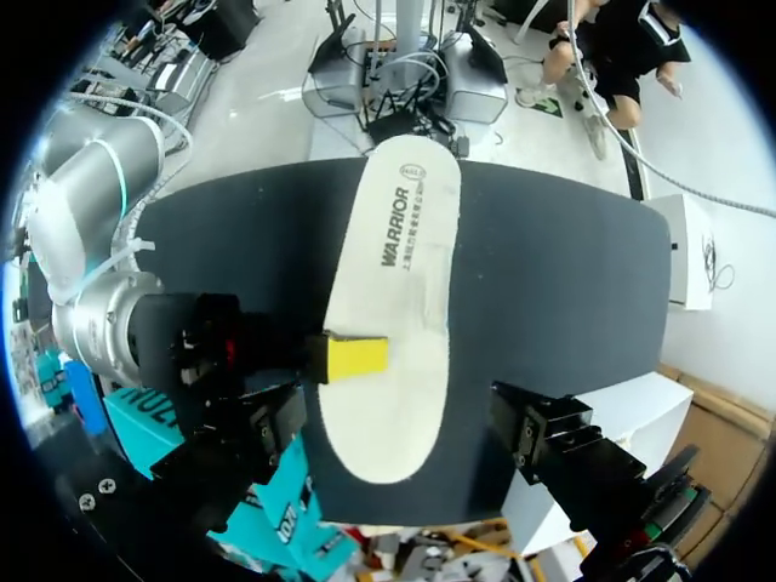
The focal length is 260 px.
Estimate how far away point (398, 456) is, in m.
0.160
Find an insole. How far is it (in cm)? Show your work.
Pixel: (392, 281)
Edges: (329, 303), (446, 314)
Apparent size = sqrt((446 - 329)^2 + (314 - 303)^2) = 118 px
Physical size ≈ 7.1 cm
Distance = focal length * physical size / apparent size = 260 * 7.1 / 118 = 15.6 cm
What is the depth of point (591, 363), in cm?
34.6
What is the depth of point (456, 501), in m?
0.382
